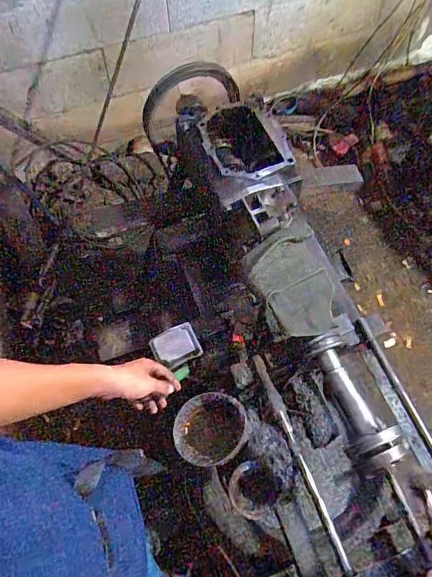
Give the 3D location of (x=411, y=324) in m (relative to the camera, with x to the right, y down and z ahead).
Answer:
(0.701, 0.130, 1.492)

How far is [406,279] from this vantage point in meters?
1.545

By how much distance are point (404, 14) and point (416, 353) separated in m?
1.381

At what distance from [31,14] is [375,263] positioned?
4.648ft

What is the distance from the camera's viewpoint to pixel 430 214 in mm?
1596

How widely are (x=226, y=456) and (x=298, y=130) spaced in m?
1.463

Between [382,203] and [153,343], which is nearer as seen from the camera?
[153,343]

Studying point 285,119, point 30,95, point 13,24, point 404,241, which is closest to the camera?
point 13,24

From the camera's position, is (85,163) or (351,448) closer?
(351,448)

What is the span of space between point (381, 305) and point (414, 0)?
4.093ft

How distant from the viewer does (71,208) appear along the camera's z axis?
66.35 inches

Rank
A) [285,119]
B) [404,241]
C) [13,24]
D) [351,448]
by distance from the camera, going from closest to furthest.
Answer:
[351,448]
[13,24]
[404,241]
[285,119]

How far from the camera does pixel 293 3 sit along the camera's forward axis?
4.951 feet

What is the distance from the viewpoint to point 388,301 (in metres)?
1.525

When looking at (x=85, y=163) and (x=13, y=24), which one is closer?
(x=13, y=24)

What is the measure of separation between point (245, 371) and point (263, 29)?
139.0cm

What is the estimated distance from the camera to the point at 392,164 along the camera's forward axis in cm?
168.2

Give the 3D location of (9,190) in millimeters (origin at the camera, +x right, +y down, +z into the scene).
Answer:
(-716, -339, 1439)

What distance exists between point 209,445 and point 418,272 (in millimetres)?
1188

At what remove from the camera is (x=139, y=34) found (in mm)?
1321

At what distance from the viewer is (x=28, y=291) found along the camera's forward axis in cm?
145.4

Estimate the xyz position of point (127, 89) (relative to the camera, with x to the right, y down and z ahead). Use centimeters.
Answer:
(-32.5, -73.2, 153.0)

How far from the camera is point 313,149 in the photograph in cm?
176.4
